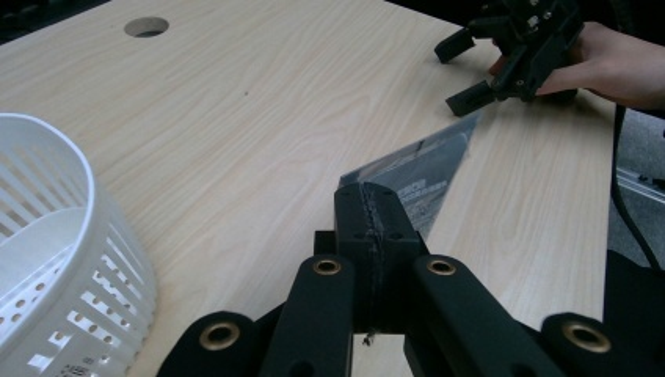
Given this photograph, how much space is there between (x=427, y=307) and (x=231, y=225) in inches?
8.18

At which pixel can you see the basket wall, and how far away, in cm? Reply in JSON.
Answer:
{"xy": [85, 259], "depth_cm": 12.9}

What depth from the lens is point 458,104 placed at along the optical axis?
0.327 m

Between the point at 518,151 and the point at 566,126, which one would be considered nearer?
the point at 518,151

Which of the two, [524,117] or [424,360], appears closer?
[424,360]

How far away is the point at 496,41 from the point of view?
1.195ft

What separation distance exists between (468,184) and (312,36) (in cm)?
26.4

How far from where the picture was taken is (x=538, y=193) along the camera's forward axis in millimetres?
294

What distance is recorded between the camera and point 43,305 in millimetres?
113

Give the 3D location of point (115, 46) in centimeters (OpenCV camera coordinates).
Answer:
(-24.3, -15.9, 37.8)

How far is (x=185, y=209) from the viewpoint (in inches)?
10.08

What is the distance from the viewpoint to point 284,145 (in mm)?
304

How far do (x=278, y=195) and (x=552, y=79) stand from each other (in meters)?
0.270

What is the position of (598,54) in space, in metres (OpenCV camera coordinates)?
(0.242, -0.123, 0.308)

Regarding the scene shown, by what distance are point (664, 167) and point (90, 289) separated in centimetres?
177.3

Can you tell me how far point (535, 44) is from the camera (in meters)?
0.297

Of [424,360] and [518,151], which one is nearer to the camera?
[424,360]

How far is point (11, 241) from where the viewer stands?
0.198 metres
